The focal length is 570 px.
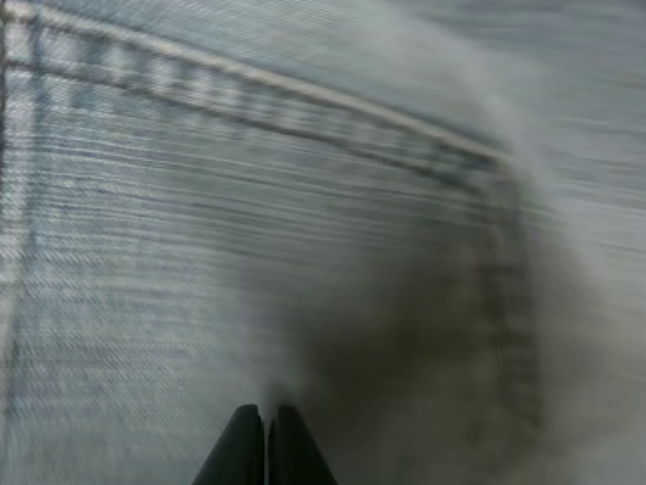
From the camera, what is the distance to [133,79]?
9.3 centimetres

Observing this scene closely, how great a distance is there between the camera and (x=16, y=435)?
0.095 meters

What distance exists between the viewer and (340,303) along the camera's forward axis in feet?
0.385

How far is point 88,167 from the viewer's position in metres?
0.093

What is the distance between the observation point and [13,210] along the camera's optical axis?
0.089 m

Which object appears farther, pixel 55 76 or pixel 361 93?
pixel 361 93

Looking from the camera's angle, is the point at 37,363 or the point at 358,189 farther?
the point at 358,189

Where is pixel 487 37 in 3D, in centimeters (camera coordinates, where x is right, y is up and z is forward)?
(3.6, 4.5, 12.6)

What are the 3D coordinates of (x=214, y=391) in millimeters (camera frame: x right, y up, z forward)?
(-21, -29, 109)

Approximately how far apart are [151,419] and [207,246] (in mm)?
34

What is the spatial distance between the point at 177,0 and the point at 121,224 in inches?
1.57

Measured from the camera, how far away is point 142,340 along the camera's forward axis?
0.101 metres

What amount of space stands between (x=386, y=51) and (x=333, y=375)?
67mm

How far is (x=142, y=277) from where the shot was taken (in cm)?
10.0

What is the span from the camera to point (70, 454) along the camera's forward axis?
0.099 meters

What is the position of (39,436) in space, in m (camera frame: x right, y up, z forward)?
(-0.050, -0.034, 0.096)

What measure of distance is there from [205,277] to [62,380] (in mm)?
31

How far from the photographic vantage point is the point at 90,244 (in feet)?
0.311

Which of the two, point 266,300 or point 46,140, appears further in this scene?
point 266,300

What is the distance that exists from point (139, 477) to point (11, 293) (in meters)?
0.042

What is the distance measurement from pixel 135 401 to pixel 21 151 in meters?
0.049
